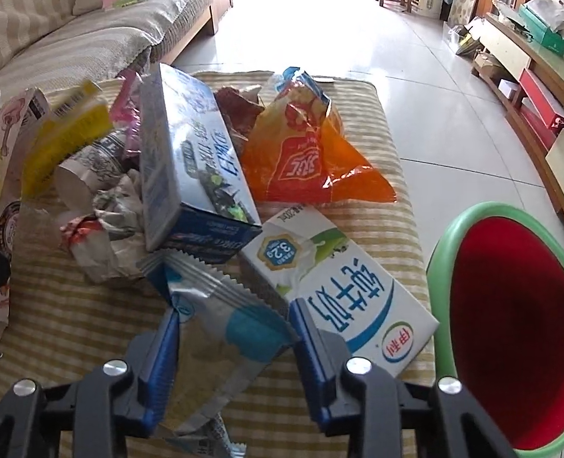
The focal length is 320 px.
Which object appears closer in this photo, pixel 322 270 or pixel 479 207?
pixel 322 270

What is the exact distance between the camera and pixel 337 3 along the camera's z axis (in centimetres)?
211.0

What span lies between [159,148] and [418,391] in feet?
0.519

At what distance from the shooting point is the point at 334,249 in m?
0.169

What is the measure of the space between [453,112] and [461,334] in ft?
4.035

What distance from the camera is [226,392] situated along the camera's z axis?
9.6 cm

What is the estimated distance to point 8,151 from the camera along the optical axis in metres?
0.113

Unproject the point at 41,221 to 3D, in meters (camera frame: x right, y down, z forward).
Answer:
(-0.175, -0.006, 0.181)

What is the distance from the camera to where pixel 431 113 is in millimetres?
1132

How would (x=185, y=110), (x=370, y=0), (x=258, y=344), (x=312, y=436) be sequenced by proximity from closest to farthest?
(x=258, y=344), (x=312, y=436), (x=185, y=110), (x=370, y=0)

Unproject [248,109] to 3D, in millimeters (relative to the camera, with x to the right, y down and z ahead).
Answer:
(-25, -94, 234)

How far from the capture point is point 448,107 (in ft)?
3.862

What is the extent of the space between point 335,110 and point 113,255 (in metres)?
0.181

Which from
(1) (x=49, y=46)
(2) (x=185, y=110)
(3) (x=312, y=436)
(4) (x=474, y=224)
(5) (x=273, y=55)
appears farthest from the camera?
(5) (x=273, y=55)

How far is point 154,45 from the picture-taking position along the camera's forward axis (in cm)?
82.9

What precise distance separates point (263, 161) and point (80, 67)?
66.4 cm

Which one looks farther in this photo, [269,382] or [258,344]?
[269,382]

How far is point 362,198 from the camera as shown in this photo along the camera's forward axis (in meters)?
0.189

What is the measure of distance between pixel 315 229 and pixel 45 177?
0.216 m

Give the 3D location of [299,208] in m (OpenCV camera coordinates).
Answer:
(0.010, -0.012, 0.185)

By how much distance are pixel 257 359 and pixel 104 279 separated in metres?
0.087

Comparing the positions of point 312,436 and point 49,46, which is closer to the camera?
point 312,436

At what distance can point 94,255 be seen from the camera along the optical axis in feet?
0.440
